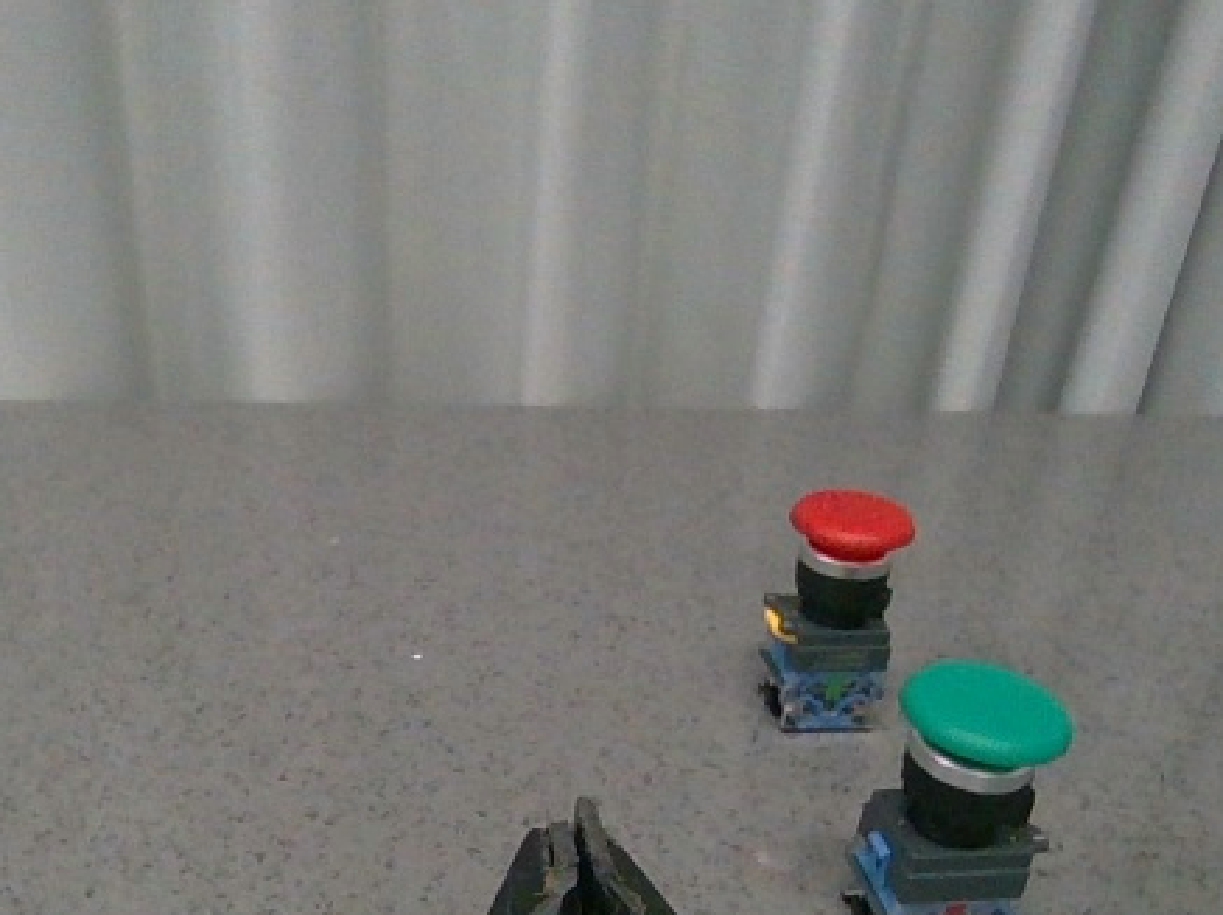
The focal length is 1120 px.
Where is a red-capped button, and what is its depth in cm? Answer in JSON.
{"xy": [849, 527], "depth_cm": 35.0}
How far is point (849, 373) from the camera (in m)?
0.681
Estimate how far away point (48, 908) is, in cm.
30.5
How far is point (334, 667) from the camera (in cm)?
41.6
